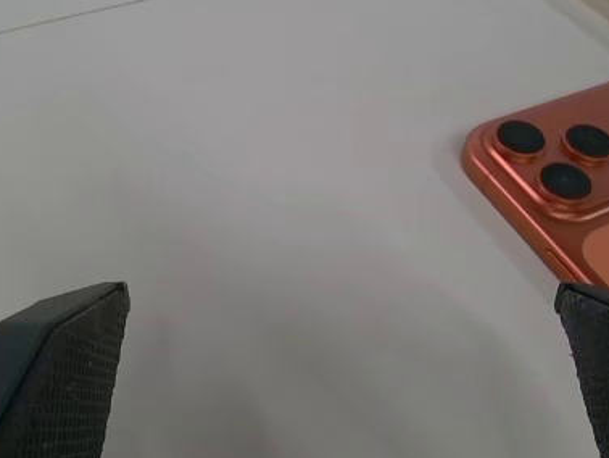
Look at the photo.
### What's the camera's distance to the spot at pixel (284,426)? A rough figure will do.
12 centimetres.

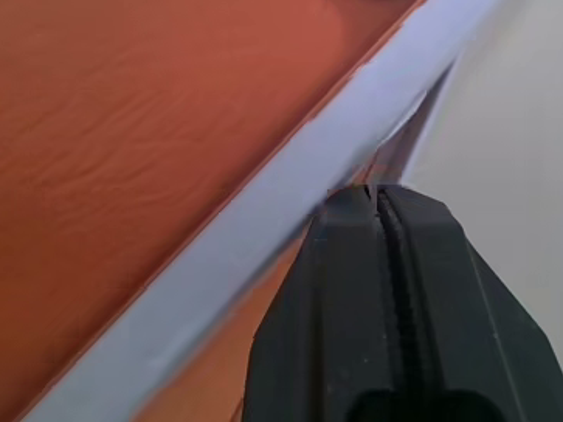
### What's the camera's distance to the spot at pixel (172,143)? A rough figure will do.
9 centimetres.

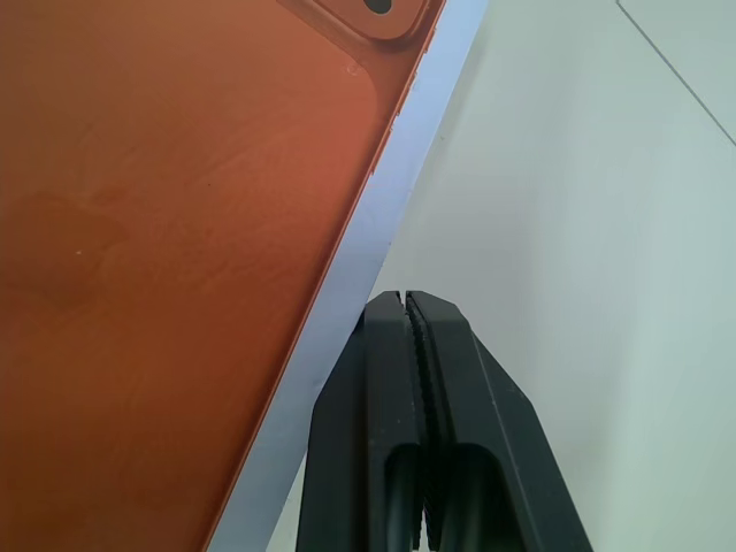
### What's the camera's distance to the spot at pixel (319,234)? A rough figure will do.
9 centimetres.

